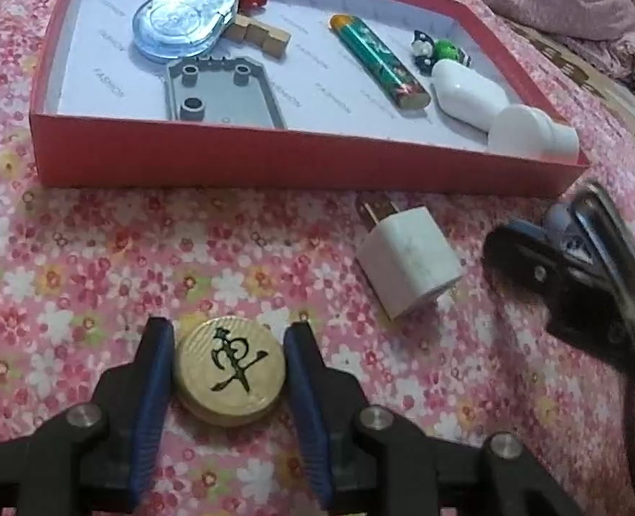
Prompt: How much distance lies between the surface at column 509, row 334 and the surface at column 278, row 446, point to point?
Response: Around 11.0 cm, point to point.

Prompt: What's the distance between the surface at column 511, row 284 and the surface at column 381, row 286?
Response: Roughly 7.7 cm.

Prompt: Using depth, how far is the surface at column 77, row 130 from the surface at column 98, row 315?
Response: Roughly 5.6 cm.

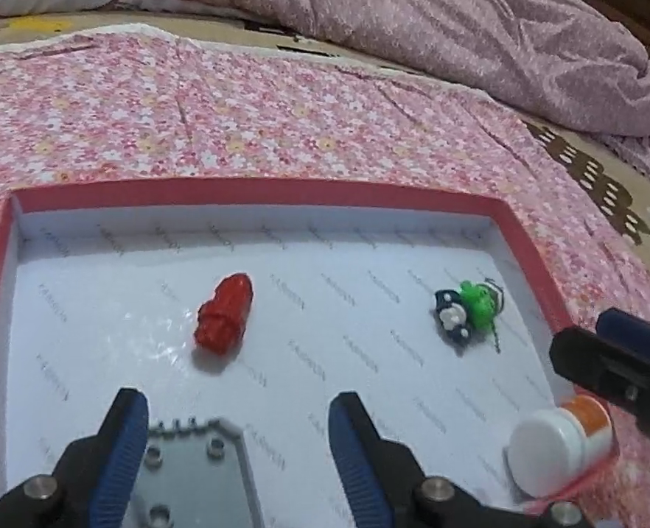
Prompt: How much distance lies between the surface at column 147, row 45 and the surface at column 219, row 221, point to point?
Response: Around 26.5 cm, point to point.

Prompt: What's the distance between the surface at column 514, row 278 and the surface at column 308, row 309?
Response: Roughly 14.2 cm.

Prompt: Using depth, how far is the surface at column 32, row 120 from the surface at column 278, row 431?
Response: Roughly 27.0 cm.

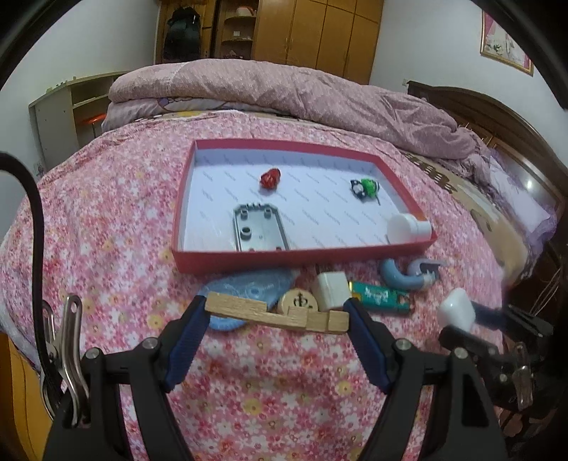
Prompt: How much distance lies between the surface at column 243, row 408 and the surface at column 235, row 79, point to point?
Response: Around 82.4 cm, point to point.

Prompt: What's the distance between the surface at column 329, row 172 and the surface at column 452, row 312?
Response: Roughly 24.1 cm.

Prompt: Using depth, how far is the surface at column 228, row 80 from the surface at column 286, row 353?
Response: Roughly 77.8 cm.

